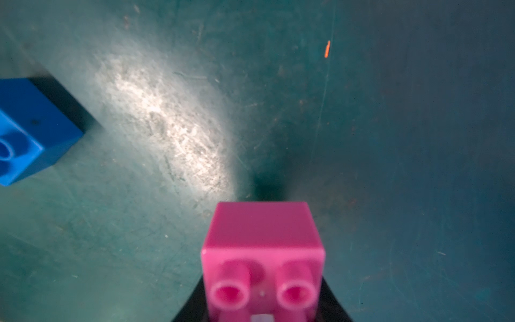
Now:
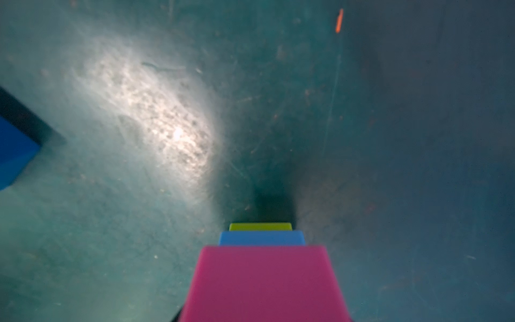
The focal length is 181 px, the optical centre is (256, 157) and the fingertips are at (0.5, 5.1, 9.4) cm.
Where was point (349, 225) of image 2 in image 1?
[334, 216]
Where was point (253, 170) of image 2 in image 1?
[255, 163]
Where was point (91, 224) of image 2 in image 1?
[114, 203]
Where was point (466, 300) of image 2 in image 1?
[439, 295]
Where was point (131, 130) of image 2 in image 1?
[158, 124]
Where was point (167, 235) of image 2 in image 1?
[178, 216]
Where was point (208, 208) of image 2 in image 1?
[215, 194]
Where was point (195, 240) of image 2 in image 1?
[202, 222]
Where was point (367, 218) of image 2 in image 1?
[349, 211]
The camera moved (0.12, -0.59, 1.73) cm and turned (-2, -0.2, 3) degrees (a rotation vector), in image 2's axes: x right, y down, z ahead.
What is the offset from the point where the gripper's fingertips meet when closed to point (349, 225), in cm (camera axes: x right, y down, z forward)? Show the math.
Match in image 1: (334, 216)
Lens distortion: small
Corrected for the turn = (334, 216) rotated by (2, 0.2, -3) degrees = (337, 205)
Disparity in y = 205 − 225 = -20 px
Pixels from centre = 205 − 157 = 48 px
Depth = (focal length × move down − pixels from centre × move ahead) / disparity = (181 × (-0.59) − 48 × 1.73) / (-20) = (-106.79 − 83.04) / (-20) = -189.83 / (-20) = 9.5 cm
Right of the camera ≈ 4.9 cm
Down from the camera ≈ 3.3 cm
From the fingertips = (right, down, depth) − fingertips = (4.9, 3.3, 9.5) − (0.5, 5.1, 9.4) = (4.4, -1.8, 0.1) cm
Is that point where the fingertips would close? maybe
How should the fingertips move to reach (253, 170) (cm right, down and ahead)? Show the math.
Match in image 1: (255, 163)
Lens distortion: small
Corrected for the turn = (255, 163) rotated by (2, 0.2, -3) degrees = (256, 157)
Disparity in y = 157 − 170 = -13 px
Pixels from centre = 157 − 157 = 0 px
Depth = (focal length × move down − pixels from centre × move ahead) / disparity = (181 × (-0.59) − 0 × 1.73) / (-13) = (-106.79 − 0) / (-13) = -106.79 / (-13) = 8.2 cm
Right of the camera = (x − centre x) × depth / focal length = (253 − 256) × 8.2 / 181 = -0.1 cm
Down from the camera = (y − centre y) × depth / focal length = (170 − 157) × 8.2 / 181 = 0.6 cm
From the fingertips = (right, down, depth) − fingertips = (-0.1, 0.6, 8.2) − (0.5, 5.1, 9.4) = (-0.6, -4.5, -1.2) cm
Is that point where the fingertips would close? no
